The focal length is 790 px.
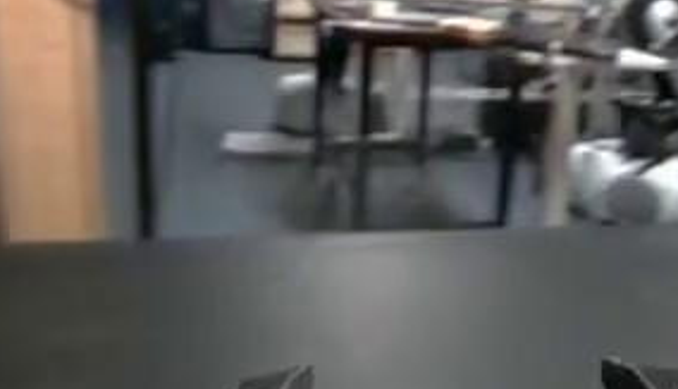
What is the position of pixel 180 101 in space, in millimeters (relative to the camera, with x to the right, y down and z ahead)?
(-884, -529, 4602)

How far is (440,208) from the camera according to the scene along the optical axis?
121.11 inches

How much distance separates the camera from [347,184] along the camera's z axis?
10.865 ft

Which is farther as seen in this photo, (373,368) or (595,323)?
(595,323)

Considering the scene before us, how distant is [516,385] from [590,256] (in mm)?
219

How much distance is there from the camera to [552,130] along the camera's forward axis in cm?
181.7

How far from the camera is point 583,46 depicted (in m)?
1.710

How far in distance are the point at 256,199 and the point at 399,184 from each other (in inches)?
24.67

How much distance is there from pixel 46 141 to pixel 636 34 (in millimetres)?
2019

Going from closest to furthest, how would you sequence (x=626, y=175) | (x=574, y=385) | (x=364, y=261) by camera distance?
(x=574, y=385) < (x=364, y=261) < (x=626, y=175)

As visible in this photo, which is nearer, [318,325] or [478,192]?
[318,325]

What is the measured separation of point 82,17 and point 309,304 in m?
1.516

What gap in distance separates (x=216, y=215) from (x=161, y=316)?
94.87 inches

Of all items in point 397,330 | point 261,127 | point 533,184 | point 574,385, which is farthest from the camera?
point 261,127

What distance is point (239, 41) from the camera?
6.263 meters

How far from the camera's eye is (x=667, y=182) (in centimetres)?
280.2

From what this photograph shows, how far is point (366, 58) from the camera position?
7.745 feet

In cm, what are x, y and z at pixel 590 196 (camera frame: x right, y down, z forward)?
(98.2, 0.9, 295.8)

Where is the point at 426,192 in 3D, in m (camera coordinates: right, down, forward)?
(0.374, -0.010, 3.274)

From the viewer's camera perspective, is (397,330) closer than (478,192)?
Yes

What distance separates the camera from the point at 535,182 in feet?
10.422

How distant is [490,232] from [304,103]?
11.520 feet

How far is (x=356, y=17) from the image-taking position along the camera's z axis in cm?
244.6
